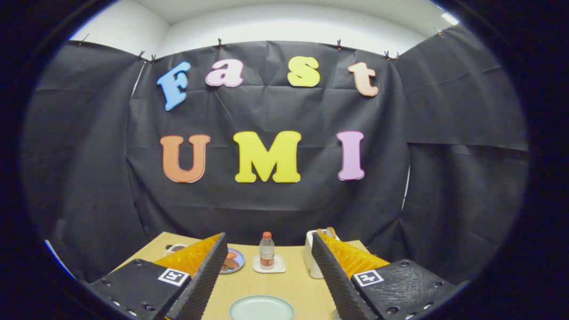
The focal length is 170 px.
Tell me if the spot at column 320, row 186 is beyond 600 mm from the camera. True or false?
true

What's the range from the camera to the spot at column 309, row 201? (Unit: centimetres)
About 90.0 cm from the camera.

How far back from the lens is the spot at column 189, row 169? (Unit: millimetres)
I'd estimate 851 mm.

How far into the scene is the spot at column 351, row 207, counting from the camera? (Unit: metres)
Close to 0.923 m.

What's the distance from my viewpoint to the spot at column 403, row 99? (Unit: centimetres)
Estimated at 85.7 cm.

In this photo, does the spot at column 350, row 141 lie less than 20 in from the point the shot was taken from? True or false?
false

